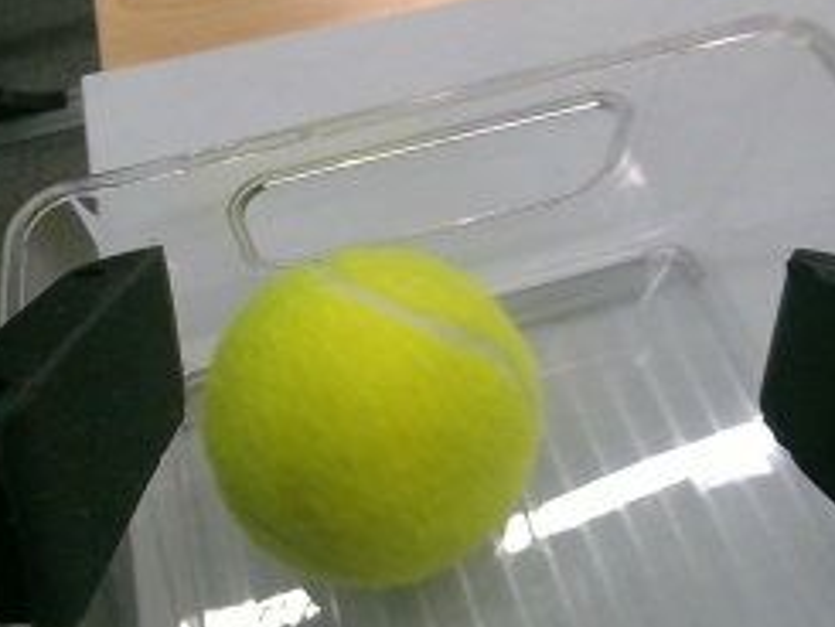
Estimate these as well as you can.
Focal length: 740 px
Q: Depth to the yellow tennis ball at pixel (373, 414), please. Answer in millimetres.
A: 122 mm
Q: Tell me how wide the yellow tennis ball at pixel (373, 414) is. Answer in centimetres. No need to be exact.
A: 6 cm
